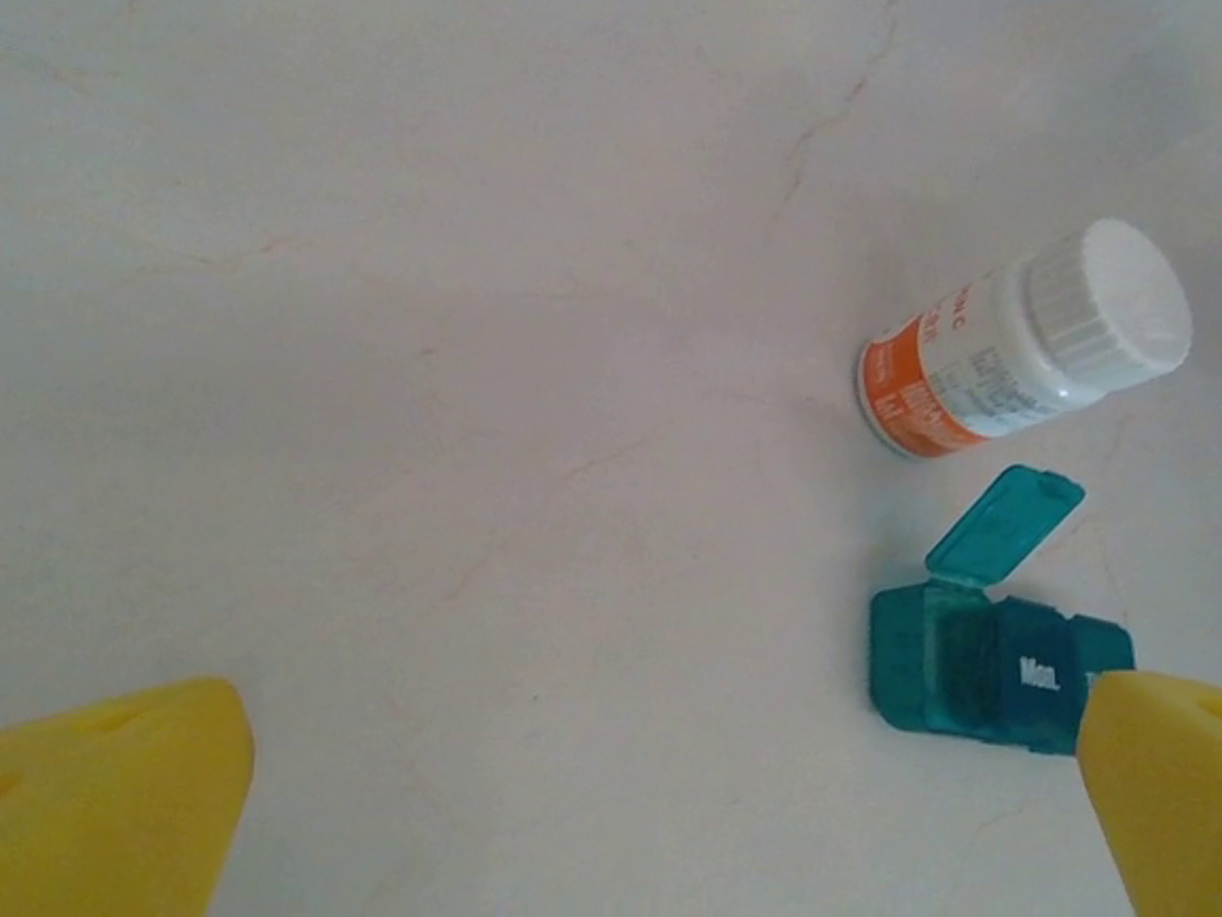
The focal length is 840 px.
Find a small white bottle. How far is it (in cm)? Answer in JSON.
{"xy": [1083, 318], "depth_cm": 19.7}
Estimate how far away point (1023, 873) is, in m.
0.23
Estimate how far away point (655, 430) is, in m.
0.22
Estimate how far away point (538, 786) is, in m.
0.18
